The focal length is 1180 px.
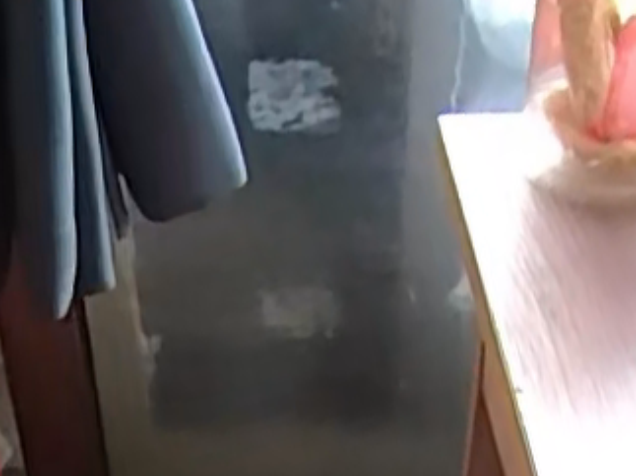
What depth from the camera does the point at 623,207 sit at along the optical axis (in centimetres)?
59.8

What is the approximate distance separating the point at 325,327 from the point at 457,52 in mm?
493

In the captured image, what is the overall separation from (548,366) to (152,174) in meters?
0.337

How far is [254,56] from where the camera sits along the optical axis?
1150mm

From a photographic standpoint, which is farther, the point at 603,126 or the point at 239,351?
the point at 239,351

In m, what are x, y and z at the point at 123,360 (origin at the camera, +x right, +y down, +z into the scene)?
(-0.228, 0.144, 1.412)

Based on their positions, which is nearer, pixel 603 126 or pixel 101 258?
pixel 603 126

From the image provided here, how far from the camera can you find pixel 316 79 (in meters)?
1.223

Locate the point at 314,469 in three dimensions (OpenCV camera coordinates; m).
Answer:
(-0.004, 0.290, 1.490)

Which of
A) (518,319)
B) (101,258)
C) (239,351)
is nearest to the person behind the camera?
(518,319)

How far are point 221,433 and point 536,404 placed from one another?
1019mm

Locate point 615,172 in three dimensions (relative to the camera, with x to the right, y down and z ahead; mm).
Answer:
(154, -34, 598)

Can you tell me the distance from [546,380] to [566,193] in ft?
0.459

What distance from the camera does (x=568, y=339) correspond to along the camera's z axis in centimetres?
51.5

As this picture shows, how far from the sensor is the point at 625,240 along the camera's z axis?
58.7 cm

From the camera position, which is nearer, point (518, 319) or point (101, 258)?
point (518, 319)

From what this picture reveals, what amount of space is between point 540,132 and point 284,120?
0.655 m

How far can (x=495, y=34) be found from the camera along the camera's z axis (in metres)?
1.035

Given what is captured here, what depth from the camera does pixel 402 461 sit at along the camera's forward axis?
1.459m

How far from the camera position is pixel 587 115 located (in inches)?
23.21

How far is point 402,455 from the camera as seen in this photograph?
1.455 metres

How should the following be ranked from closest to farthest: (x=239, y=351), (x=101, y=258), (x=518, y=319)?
(x=518, y=319), (x=101, y=258), (x=239, y=351)

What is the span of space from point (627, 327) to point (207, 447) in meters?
1.018
